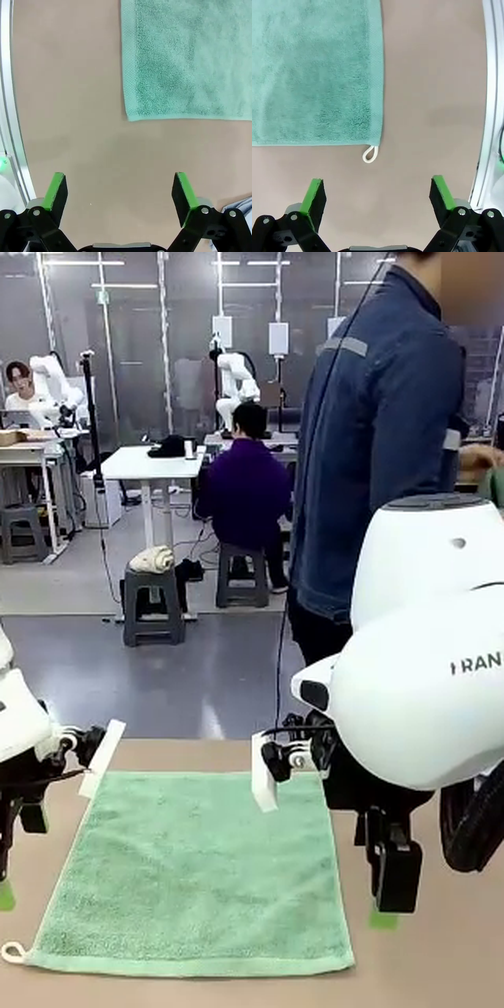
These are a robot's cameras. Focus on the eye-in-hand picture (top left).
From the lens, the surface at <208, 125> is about 11.5 inches away.
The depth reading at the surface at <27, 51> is 8.9 inches.
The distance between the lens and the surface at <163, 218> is 14.3 inches.
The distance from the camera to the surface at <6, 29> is 12.6 inches.
